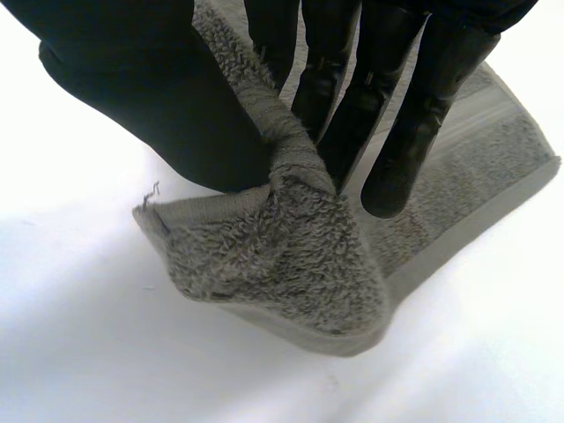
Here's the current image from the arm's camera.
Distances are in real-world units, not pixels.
Measure the straight-line distance from point (493,299) to point (485,306).
Approximately 0.5 inches.
How far back from the lens is point (493,299)?
Approximately 12.1 inches.
Does point (545,275) fall at a range of less than 7 inches from the camera?
Nope.
Give me the depth of point (485,306).
Approximately 12.0 inches.
For this photo, is point (545,263) or point (541,24) closer to the camera?
Point (545,263).
From this vantage point, how far off is point (529,274)?
Approximately 12.6 inches.
I'd like the distance from the camera to point (493,283).
Approximately 12.2 inches.
